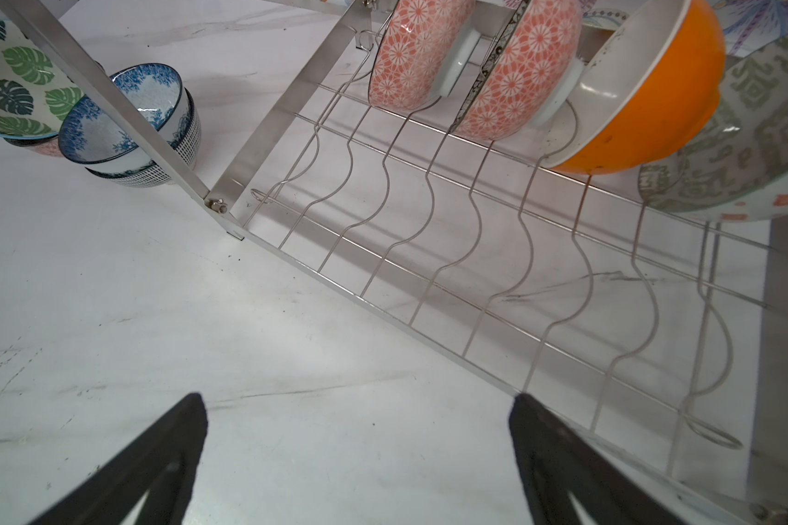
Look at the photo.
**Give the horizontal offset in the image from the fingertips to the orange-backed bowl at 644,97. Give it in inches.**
right: 6.1 inches

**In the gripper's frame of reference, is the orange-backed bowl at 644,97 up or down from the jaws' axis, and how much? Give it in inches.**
up: 3.0 inches

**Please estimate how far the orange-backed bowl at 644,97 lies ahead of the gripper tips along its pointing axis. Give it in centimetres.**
12.0 centimetres

